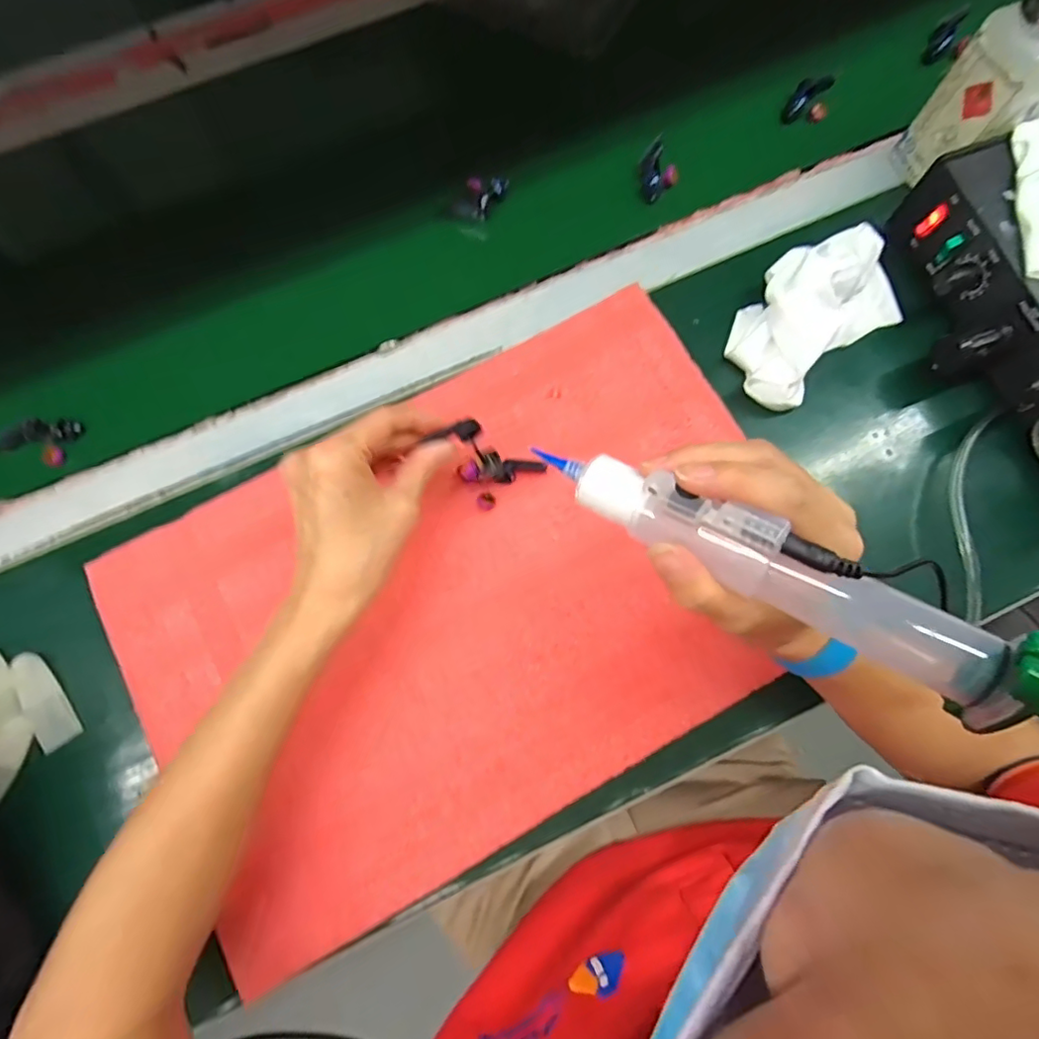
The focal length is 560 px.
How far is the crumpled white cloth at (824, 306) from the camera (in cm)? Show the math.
Opposite edges: (729, 361), (881, 235)
Actual size ≈ 13.2 cm
Size in pixels = sqrt((881 - 729)^2 + (361 - 235)^2) = 197 px
Distance from the camera = focal length * actual size / size in pixels = 560 * 13.2 / 197 = 37.5 cm
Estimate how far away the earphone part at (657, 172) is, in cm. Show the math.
Opposite edges: (657, 137), (657, 200)
Actual size ≈ 4.8 cm
Size in pixels = 200 - 137 = 63 px
Distance from the camera = focal length * actual size / size in pixels = 560 * 4.8 / 63 = 42.7 cm
